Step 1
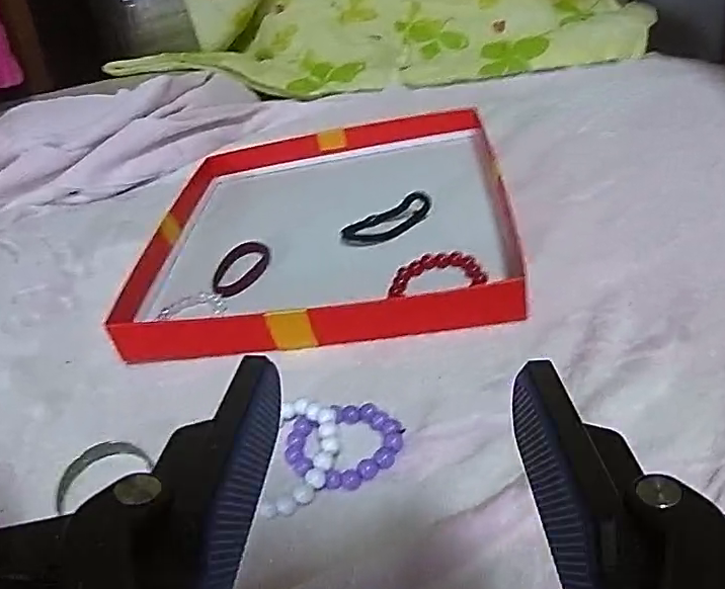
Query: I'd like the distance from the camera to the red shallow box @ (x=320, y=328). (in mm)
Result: 366 millimeters
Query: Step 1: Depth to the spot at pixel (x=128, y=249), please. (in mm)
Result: 534 millimeters
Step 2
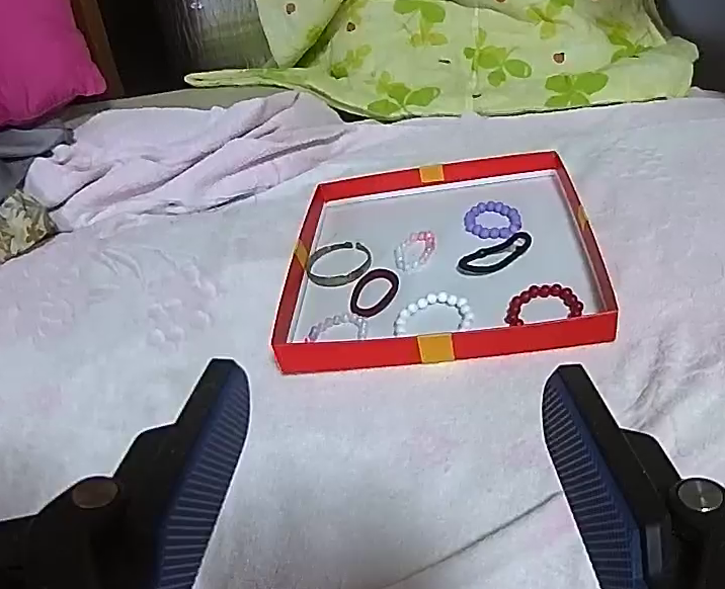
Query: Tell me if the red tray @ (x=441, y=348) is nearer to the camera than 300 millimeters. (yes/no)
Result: no
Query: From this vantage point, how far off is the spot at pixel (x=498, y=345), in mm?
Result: 459 millimeters
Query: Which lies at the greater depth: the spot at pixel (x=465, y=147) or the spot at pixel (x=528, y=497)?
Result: the spot at pixel (x=465, y=147)
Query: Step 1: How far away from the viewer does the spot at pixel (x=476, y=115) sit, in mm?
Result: 545 millimeters
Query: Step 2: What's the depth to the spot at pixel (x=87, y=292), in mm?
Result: 657 millimeters
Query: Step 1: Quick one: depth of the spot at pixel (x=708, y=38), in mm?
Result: 1000 millimeters
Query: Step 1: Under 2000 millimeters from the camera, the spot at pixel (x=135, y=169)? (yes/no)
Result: yes
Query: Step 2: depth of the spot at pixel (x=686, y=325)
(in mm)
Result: 452 millimeters
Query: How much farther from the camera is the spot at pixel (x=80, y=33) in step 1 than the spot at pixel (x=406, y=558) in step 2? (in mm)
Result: 751 millimeters
